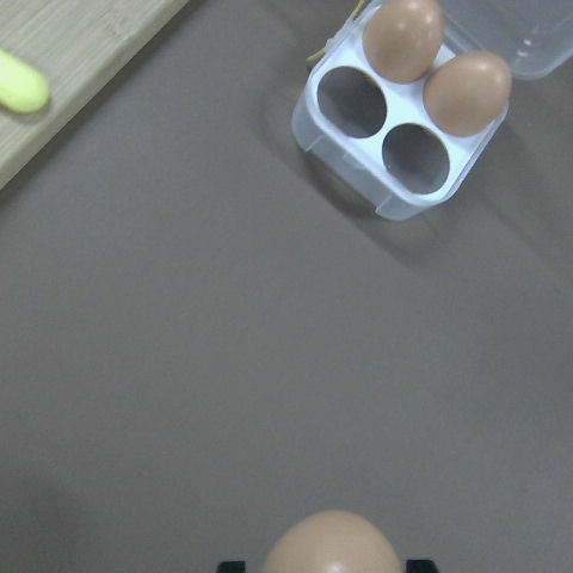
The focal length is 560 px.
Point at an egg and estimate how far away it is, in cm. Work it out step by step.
Pixel: (404, 30)
Endpoints: (363, 41), (442, 41)
Apparent span = 442 - 363 = 79 px
Actual span ~ 4.2 cm
Depth = focal length * actual span / apparent span = 560 * 4.2 / 79 = 29.8 cm
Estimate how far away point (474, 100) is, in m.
0.297
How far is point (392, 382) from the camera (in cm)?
31.0
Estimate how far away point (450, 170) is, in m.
0.310
